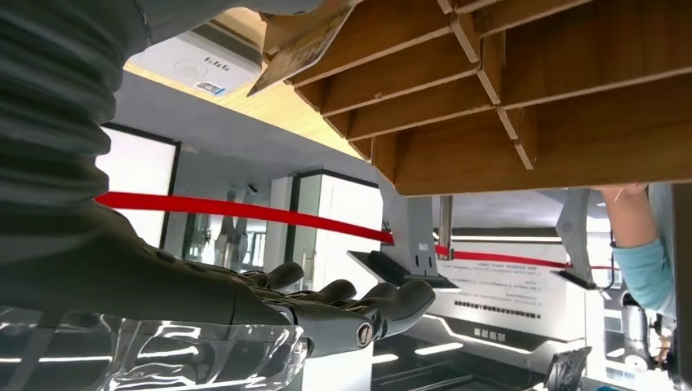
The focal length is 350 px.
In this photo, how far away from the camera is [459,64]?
0.525ft

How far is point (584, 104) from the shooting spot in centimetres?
18.2

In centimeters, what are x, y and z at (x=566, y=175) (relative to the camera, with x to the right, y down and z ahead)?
(11.6, -1.3, 18.3)

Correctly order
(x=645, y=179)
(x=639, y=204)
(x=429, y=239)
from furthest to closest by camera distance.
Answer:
(x=429, y=239)
(x=639, y=204)
(x=645, y=179)

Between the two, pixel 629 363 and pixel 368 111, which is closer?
pixel 368 111

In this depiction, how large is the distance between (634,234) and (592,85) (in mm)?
705

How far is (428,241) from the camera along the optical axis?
157.9 cm

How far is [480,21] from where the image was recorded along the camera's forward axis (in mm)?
150

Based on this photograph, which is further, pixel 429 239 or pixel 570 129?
pixel 429 239

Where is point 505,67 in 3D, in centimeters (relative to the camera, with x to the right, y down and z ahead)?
(7.9, -6.5, 17.1)

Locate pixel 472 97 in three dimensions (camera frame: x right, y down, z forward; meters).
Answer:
(0.065, -0.052, 0.178)

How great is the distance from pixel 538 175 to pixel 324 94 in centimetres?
13.5

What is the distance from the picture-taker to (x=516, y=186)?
20.2 centimetres

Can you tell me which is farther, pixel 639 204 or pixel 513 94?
pixel 639 204

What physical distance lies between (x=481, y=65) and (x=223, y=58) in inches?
8.96

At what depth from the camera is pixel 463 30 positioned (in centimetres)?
14.3

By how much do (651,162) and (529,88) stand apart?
0.07 m

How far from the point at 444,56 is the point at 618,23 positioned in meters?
0.07

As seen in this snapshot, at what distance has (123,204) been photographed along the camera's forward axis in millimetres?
935

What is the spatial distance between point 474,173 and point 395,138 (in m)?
0.07

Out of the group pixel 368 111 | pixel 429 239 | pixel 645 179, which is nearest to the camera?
pixel 645 179

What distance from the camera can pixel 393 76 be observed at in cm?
18.7

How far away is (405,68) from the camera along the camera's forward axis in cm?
18.3
